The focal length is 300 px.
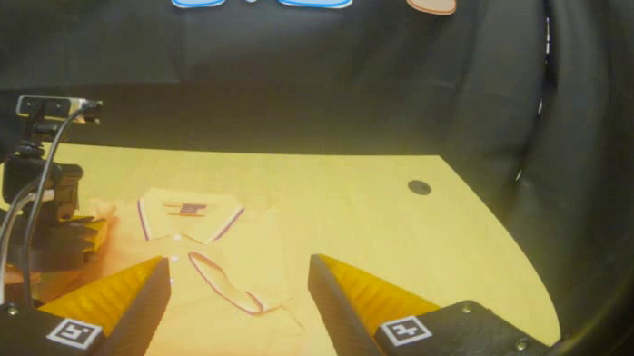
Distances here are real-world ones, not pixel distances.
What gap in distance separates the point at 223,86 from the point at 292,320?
0.487 metres

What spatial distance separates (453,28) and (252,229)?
65.0 centimetres

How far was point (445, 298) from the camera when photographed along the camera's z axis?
36.5 centimetres

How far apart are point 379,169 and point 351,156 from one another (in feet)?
0.251

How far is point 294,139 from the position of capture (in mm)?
637

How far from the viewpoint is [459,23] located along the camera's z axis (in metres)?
0.540

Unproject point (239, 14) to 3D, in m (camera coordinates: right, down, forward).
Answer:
(-0.131, -0.350, 0.456)

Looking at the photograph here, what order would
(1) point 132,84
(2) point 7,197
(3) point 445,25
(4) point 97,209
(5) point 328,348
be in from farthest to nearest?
(3) point 445,25 → (1) point 132,84 → (4) point 97,209 → (5) point 328,348 → (2) point 7,197

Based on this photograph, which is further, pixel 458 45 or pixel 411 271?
pixel 458 45

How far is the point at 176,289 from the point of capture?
0.309 meters

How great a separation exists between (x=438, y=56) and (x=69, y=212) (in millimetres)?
749

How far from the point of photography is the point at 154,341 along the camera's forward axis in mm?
239

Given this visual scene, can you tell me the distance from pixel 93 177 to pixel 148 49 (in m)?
0.320

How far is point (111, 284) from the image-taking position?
0.097 metres

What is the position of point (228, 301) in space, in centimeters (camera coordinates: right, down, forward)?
(-9.6, 17.4, 31.5)

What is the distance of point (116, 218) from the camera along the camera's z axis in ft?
1.199

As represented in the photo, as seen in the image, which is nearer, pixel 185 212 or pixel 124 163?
pixel 185 212

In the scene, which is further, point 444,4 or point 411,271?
point 444,4

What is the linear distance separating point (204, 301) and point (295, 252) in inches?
6.03

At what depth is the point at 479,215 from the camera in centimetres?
53.5

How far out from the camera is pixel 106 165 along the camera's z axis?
485 millimetres

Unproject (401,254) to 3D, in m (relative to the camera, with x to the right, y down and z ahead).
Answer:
(0.138, 0.138, 0.435)

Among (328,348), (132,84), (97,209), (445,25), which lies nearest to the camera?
(328,348)
